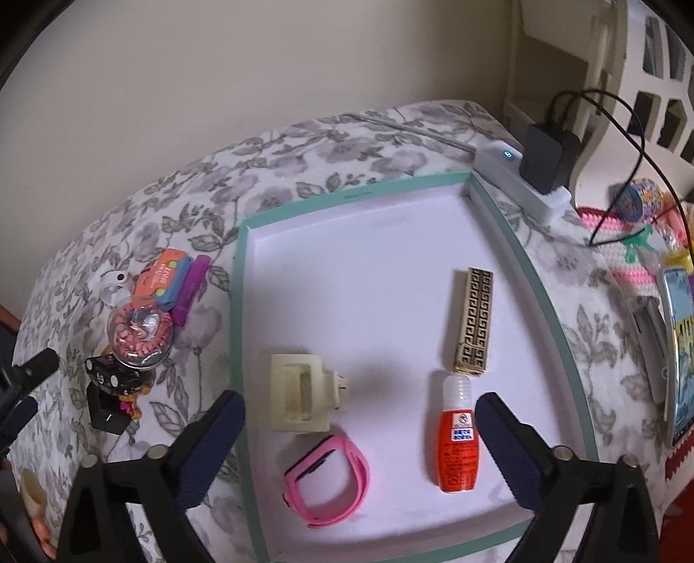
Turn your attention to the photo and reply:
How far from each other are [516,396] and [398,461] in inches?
3.70

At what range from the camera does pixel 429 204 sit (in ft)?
0.868

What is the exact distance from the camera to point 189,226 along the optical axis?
0.321 meters

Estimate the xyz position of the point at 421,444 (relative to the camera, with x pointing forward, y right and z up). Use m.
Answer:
(0.155, 0.048, -0.105)

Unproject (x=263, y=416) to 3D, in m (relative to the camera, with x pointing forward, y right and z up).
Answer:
(0.183, -0.062, -0.098)

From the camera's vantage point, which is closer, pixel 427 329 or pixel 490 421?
pixel 490 421

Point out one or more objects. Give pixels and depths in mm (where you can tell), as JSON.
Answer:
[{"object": "gold patterned bar", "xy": [474, 323], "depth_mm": 177}, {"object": "pink wristband", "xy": [327, 487], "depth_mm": 149}, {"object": "black block", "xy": [103, 412]}, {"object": "white earbud case", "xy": [110, 282]}, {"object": "orange glue bottle", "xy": [460, 446], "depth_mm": 134}, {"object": "black adapter", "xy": [547, 158], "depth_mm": 189}]

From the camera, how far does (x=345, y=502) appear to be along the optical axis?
142 mm

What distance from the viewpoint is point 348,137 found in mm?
362

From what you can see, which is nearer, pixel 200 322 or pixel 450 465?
pixel 450 465

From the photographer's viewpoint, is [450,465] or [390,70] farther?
[390,70]

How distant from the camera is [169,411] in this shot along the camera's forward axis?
198 mm

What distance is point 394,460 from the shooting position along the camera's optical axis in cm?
15.3

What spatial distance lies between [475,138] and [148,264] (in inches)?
18.60

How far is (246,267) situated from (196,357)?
0.094m

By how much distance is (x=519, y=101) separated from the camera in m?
0.383

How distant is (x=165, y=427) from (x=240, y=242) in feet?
0.602

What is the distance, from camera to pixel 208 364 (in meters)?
0.216
